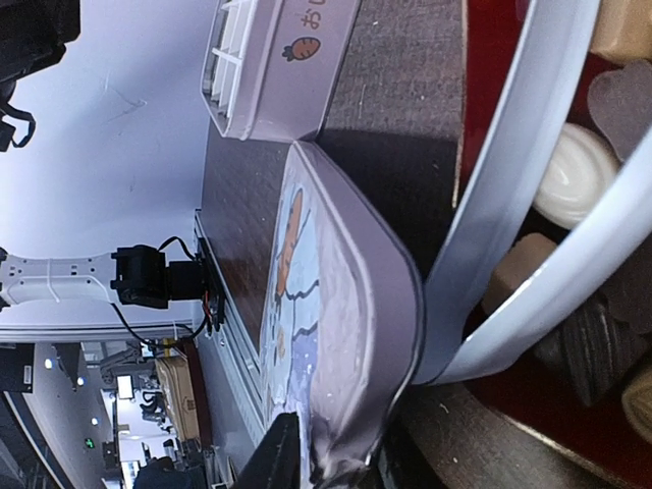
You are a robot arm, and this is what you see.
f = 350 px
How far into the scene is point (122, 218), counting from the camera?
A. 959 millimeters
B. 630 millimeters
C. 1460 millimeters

B

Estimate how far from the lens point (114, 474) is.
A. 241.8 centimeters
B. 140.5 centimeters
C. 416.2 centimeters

A

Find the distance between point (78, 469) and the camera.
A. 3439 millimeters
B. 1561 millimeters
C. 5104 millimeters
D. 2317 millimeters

D

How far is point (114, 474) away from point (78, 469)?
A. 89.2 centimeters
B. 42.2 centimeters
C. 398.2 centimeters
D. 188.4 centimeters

B

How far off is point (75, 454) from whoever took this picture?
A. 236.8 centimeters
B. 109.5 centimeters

A

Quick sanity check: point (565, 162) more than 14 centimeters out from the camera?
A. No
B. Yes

A

